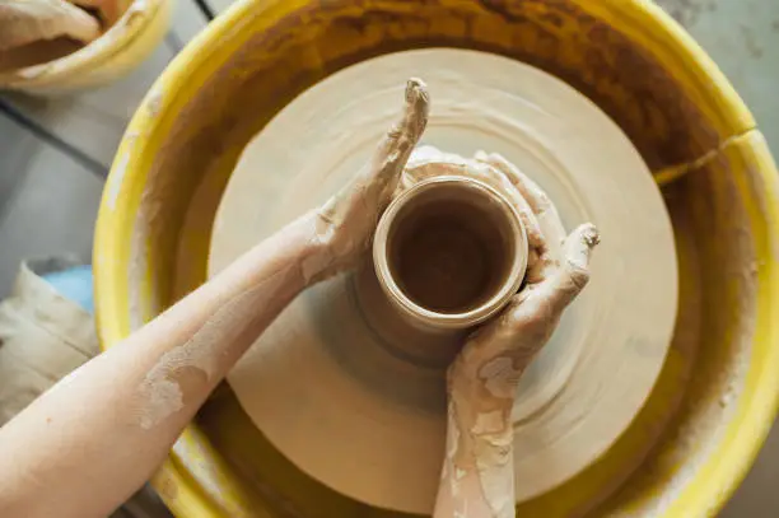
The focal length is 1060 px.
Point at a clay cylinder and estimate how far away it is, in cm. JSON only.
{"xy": [449, 252], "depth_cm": 69.4}
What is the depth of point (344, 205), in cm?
65.3
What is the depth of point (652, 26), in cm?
72.1
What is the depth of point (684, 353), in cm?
76.5
